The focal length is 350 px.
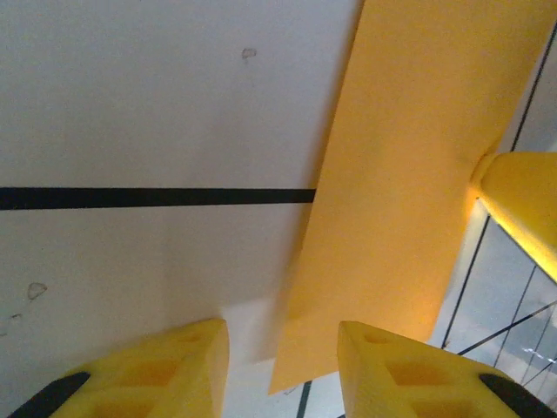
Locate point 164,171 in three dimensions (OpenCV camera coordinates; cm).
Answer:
(-2.3, -0.8, 7.0)

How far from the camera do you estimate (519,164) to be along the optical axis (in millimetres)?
115

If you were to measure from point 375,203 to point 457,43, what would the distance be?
0.057 metres

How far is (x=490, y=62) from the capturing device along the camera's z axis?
12.3cm

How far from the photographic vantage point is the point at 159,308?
0.080 meters

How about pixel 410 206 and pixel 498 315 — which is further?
pixel 498 315

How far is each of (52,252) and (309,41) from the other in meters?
0.069

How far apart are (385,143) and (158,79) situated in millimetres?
68

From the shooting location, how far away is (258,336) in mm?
102

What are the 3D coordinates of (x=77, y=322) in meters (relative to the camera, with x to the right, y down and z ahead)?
(-0.041, 0.023, 0.070)

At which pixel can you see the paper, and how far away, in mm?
(409,174), 116 mm

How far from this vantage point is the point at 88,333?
0.072 m

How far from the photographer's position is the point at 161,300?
3.13 inches

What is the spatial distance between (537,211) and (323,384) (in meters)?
0.095

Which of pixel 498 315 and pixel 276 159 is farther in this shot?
pixel 498 315

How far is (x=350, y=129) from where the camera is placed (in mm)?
94

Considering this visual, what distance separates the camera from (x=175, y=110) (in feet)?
0.220

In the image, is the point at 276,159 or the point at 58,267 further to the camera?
the point at 276,159
